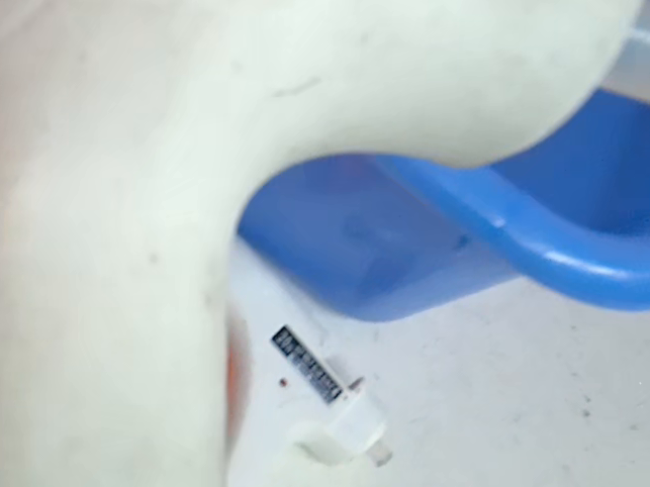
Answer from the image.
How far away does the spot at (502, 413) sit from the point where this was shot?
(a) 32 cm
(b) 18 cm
(a)
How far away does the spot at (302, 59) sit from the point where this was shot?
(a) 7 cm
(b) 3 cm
(a)
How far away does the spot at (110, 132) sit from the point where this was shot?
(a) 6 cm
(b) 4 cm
(a)
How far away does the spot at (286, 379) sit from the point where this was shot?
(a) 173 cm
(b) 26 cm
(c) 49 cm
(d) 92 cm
(b)
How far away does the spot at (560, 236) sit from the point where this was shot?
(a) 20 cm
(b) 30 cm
(a)
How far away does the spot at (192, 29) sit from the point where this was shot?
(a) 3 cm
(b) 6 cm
(b)
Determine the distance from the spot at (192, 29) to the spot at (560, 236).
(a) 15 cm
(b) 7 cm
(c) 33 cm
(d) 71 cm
(a)
